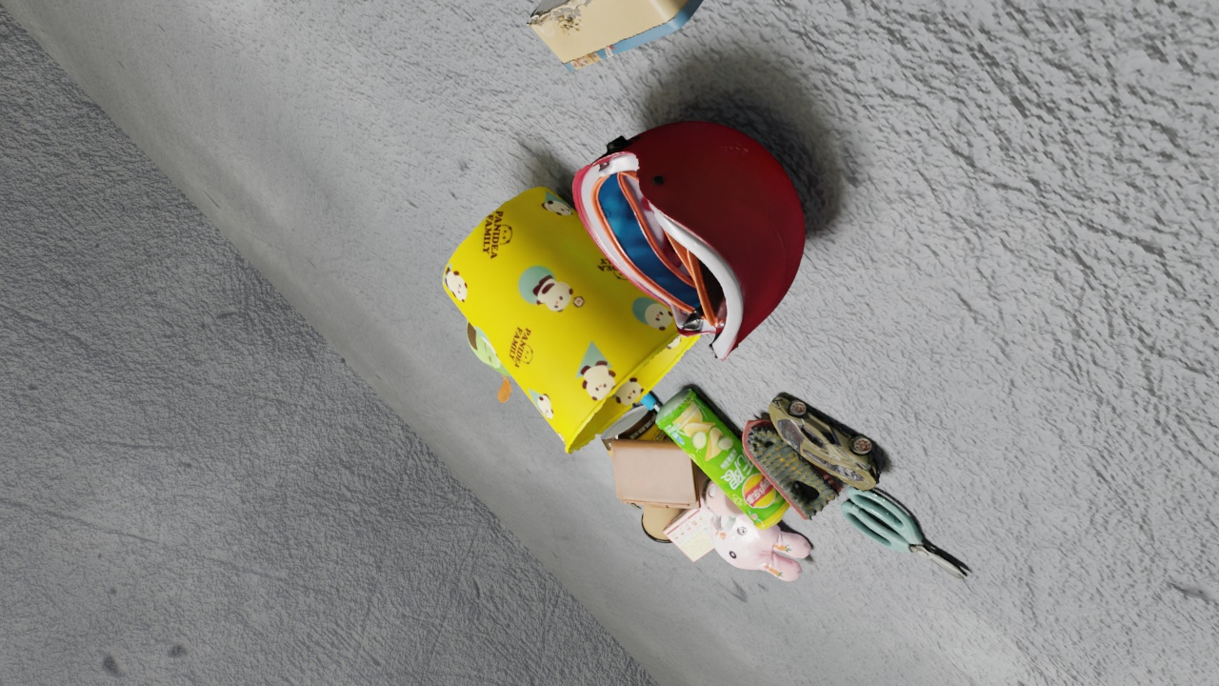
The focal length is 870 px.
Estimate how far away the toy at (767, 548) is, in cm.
135.5
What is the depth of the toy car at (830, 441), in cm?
103.6
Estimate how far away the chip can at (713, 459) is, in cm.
122.4
